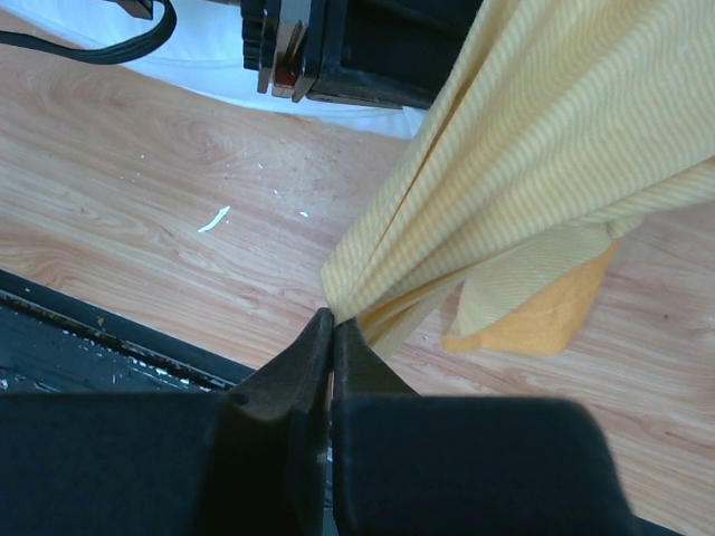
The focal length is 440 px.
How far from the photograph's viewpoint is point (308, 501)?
0.068 metres

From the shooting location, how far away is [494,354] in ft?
1.029

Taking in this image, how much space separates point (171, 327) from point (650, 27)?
0.361 meters

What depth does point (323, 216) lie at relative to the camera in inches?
12.33

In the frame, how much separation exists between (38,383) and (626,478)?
506mm

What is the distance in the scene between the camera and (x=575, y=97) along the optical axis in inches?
5.99

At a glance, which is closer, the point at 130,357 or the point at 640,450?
the point at 640,450

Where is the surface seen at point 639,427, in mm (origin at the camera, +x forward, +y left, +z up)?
(306, -203, -115)

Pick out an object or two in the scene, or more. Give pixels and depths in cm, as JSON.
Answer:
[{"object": "pillowcase", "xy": [525, 145], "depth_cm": 15.6}]

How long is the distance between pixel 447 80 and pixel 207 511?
0.142m

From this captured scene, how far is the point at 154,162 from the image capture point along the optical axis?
1.079 ft

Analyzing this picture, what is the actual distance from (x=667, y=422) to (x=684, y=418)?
11mm

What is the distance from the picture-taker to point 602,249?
25.9 cm

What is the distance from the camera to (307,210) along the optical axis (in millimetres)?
315

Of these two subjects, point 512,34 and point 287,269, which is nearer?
point 512,34

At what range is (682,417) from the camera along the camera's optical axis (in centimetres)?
29.8

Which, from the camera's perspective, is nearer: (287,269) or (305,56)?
(305,56)

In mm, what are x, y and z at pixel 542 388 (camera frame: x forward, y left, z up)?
(313, -136, -89)
